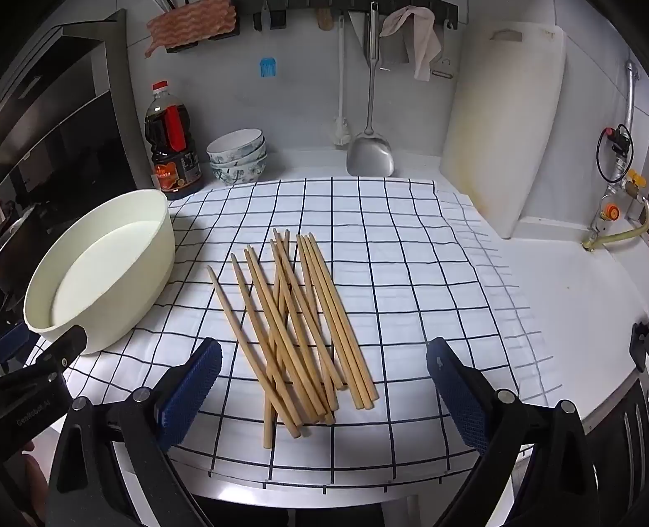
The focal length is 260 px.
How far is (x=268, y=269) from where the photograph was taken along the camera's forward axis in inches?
12.14

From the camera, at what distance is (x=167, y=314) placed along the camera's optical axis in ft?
0.83

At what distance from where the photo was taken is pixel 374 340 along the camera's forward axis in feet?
0.77

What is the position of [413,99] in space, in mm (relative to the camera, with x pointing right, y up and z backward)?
(190, 358, -446)

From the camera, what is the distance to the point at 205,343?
0.10 m

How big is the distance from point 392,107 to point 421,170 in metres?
0.17

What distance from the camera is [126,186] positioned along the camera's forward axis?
44.9 centimetres

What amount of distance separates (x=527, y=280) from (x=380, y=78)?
0.46 meters

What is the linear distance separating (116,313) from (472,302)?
0.40m

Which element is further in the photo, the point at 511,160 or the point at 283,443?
the point at 511,160

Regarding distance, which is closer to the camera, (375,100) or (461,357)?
(461,357)

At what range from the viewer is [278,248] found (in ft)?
1.08

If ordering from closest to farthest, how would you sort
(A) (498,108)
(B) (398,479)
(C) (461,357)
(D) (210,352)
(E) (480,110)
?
(D) (210,352)
(B) (398,479)
(C) (461,357)
(A) (498,108)
(E) (480,110)

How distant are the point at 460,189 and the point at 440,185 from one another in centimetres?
4.6

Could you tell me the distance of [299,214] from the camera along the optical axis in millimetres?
396

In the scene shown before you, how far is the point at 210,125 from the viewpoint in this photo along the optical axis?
466 mm

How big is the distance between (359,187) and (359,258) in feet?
0.56

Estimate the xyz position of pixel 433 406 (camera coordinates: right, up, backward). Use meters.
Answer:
(0.094, -0.121, -0.179)

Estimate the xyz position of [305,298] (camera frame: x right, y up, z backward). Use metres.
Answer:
(-0.021, -0.038, -0.274)

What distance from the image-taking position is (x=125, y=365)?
0.643 feet

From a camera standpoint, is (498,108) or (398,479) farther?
(498,108)

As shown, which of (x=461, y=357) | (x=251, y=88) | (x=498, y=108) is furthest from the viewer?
(x=251, y=88)

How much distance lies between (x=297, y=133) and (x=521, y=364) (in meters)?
0.56
